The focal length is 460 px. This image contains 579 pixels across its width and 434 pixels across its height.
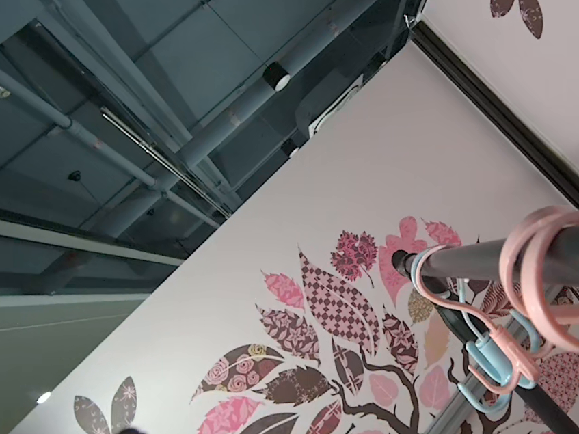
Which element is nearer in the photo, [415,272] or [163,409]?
[415,272]

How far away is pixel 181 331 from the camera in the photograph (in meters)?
0.828

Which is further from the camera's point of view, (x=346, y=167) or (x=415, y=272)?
(x=346, y=167)

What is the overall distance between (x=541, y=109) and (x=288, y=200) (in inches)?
18.96

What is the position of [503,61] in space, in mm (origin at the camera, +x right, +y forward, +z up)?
(375, 738, 256)

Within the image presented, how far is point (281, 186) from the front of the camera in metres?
0.853

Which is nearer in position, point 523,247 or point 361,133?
point 523,247

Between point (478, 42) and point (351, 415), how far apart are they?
646 millimetres

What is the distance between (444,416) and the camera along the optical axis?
75.9 centimetres

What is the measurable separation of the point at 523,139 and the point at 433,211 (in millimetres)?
221

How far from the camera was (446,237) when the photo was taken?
0.822 m

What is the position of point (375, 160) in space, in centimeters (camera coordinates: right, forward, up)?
(16.7, 85.2, 10.2)

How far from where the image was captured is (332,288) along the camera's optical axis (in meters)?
0.824

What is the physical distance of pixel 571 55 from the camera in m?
0.607

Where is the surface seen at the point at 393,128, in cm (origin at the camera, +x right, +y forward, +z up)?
(20.4, 85.8, 16.1)

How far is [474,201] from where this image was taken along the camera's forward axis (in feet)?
2.714

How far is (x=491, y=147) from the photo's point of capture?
84.1 centimetres

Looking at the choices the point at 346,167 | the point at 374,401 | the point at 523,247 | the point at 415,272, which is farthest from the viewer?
the point at 346,167

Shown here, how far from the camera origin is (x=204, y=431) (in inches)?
31.66

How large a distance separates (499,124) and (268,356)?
0.584 meters

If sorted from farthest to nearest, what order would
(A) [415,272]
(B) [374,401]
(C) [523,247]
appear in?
(B) [374,401]
(A) [415,272]
(C) [523,247]

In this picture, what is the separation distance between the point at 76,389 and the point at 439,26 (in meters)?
0.852

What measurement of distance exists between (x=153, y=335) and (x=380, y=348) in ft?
1.249
